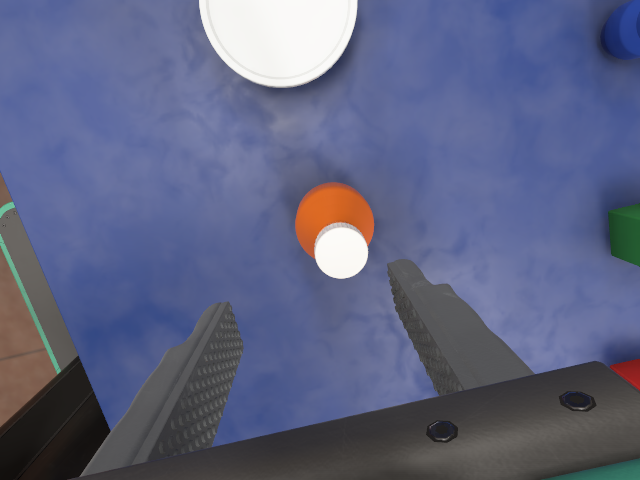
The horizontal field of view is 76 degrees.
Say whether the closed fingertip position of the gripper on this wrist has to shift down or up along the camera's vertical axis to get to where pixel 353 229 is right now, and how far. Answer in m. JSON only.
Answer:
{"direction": "up", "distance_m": 0.036}

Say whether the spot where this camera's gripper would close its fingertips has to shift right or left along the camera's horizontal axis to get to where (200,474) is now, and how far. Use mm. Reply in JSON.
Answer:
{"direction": "left", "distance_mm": 17}

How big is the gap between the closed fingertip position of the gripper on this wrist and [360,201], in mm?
159

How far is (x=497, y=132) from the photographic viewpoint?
0.36 meters

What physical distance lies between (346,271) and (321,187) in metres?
0.10

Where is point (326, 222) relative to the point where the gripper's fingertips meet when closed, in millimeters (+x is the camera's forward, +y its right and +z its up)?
(108, 7, 42)

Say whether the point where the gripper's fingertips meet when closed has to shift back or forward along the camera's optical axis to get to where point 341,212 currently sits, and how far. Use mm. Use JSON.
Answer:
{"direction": "forward", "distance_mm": 116}

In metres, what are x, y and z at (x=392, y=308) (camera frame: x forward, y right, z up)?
(0.399, 0.070, -0.066)

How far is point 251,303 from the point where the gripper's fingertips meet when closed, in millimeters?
224

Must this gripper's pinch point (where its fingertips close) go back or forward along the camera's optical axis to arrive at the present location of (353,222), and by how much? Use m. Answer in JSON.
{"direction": "forward", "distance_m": 0.111}

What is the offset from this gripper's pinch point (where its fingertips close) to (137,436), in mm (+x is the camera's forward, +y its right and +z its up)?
(-85, -41, -17)

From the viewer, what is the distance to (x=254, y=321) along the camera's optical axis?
15.76 inches

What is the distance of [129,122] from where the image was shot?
0.35 meters

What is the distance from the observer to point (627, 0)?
13.30 inches

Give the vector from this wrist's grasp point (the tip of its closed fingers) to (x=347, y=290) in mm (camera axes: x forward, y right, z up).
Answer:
(211, 29, -19)

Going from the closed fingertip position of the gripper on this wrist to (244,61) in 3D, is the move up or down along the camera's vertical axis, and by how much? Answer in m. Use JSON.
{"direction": "up", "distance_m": 0.162}

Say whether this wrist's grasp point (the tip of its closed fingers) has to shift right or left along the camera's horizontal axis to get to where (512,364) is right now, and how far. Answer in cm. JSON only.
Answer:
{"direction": "right", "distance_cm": 4.5}

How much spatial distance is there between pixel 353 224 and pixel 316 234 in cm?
2.7

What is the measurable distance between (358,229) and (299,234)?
0.07m

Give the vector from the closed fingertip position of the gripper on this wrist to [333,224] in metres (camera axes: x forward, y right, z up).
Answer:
(0.085, 0.012, 0.040)
